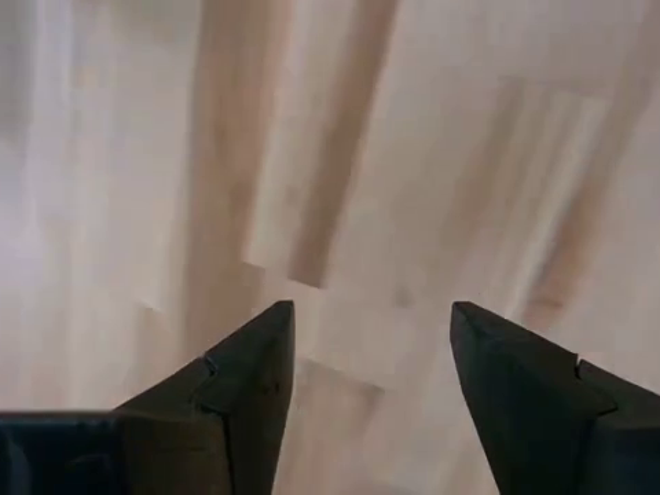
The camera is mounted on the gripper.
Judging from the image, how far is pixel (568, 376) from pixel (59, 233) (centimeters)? Roughly 27.9 cm in a straight line.
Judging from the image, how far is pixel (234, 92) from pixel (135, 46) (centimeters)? Roughly 5.7 cm in a straight line.
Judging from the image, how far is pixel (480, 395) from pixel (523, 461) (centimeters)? Roughly 1.5 cm in a straight line.
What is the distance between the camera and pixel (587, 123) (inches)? About 6.9 in.
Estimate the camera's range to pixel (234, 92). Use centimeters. 21.2 cm or so.
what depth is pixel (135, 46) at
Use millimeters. Pixel (135, 46) sits about 219 mm away.
